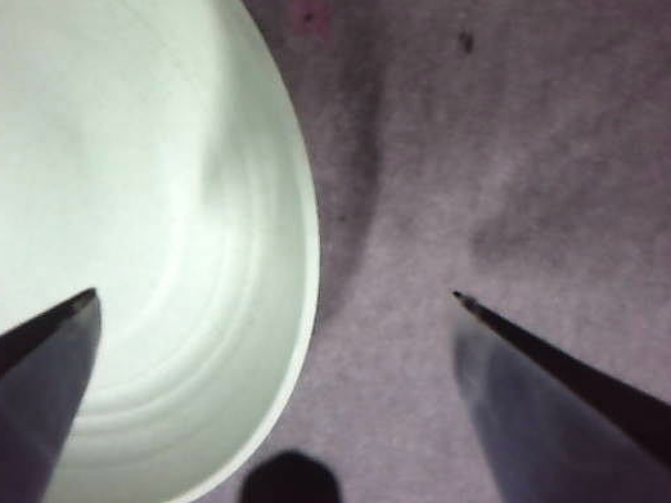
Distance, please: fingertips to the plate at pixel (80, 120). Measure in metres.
That's about 0.080 m.

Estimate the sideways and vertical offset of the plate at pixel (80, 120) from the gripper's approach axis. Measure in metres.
Move 0.057 m left and 0.032 m up.

